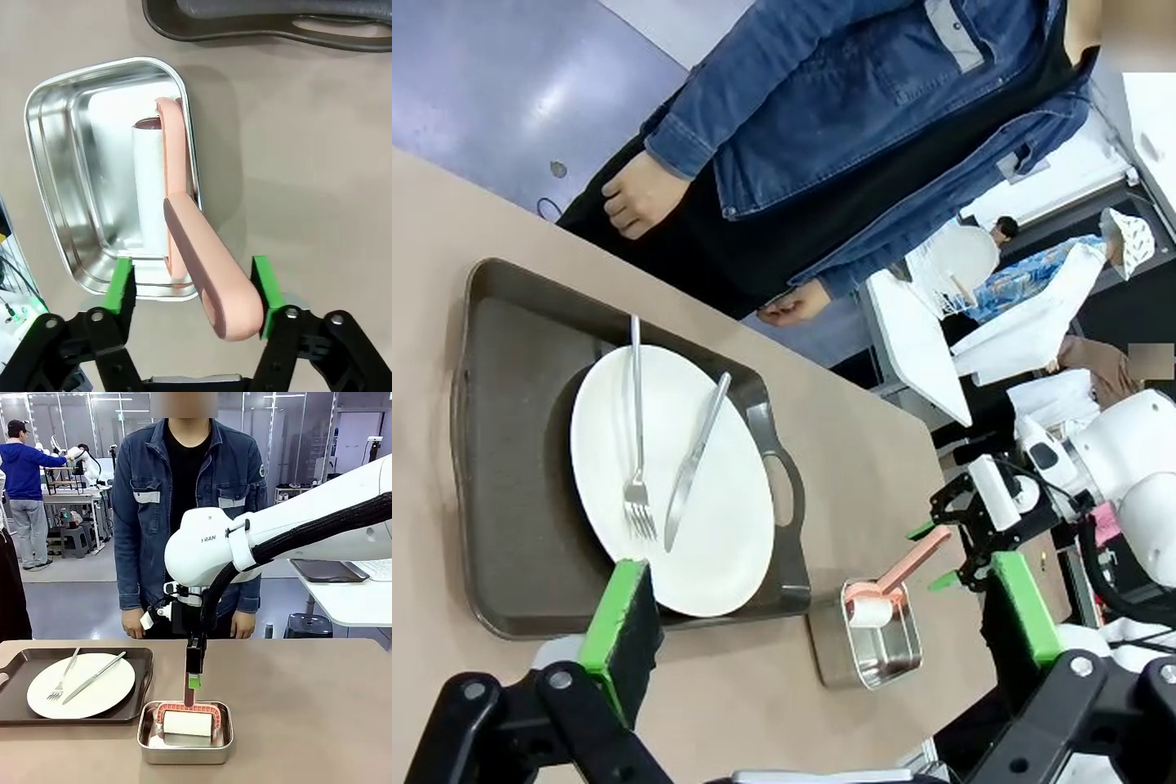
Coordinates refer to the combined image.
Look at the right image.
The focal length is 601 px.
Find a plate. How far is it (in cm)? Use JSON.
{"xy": [701, 497], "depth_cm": 55.4}
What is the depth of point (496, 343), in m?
0.42
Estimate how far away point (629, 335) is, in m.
0.54
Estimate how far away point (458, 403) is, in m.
0.37
